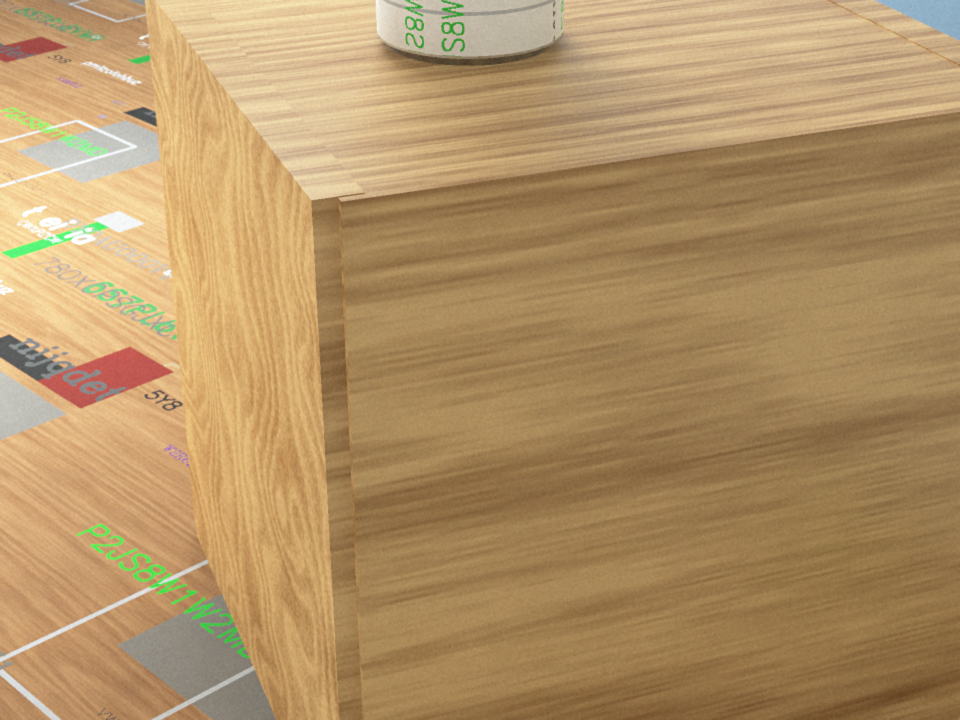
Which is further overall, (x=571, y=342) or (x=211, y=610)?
(x=211, y=610)

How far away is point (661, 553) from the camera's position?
66.5cm

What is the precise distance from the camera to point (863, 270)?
642 mm

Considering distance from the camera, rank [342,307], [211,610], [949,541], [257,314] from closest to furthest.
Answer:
[342,307] < [257,314] < [949,541] < [211,610]

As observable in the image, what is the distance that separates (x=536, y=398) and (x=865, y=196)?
13.8 centimetres

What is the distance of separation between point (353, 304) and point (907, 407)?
23.3 cm

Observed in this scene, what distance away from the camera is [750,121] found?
619 mm

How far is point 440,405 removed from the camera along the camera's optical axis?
0.601m

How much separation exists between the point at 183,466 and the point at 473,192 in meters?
0.446

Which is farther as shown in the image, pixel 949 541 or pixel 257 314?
pixel 949 541

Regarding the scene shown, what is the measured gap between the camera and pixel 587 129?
612 mm

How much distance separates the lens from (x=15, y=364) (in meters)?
1.080

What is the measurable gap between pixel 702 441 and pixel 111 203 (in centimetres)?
76.4

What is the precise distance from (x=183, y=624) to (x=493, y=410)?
293mm

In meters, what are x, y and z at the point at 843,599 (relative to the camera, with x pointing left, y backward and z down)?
(-0.146, -0.710, 0.096)

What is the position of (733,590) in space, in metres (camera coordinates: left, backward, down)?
(-0.098, -0.687, 0.090)

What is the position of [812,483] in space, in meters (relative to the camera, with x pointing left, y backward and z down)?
(-0.127, -0.677, 0.047)

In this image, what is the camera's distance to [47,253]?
1.229m

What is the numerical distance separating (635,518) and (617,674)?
0.070 metres

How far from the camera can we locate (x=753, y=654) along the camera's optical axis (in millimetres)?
706

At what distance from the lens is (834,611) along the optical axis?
712mm

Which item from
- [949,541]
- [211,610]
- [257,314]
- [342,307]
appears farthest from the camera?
[211,610]
